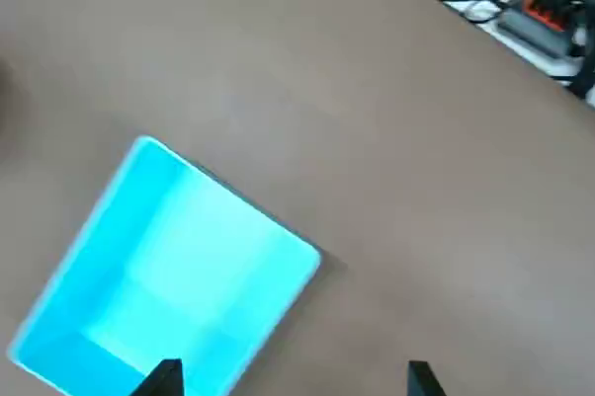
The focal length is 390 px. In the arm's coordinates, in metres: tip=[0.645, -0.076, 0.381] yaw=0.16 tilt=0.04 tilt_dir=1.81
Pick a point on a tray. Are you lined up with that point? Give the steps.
Tray: at (168, 295)
Going straight down, the gripper lands at: (317, 255)
Offset right in the picture ≈ -0.212 m
Offset up in the picture ≈ -0.060 m
Picture right, in the arm's axes = (cos(yaw), sin(yaw)) = (cos(0.16), sin(0.16)) = (0.987, 0.159)
Picture up, in the arm's axes = (-sin(yaw), cos(yaw)) = (-0.159, 0.987)
Move = offset right * picture right + offset up * picture up = -0.212 * (0.987, 0.159) + (-0.060) * (-0.159, 0.987) = (-0.200, -0.093) m
Target = tip + move = (0.645, -0.076) + (-0.200, -0.093) = (0.445, -0.169) m
Distance to move = sqrt((-0.200)^2 + (-0.093)^2) = 0.221 m
Lined up (within 0.02 m)? 0.221 >= 0.02, so no
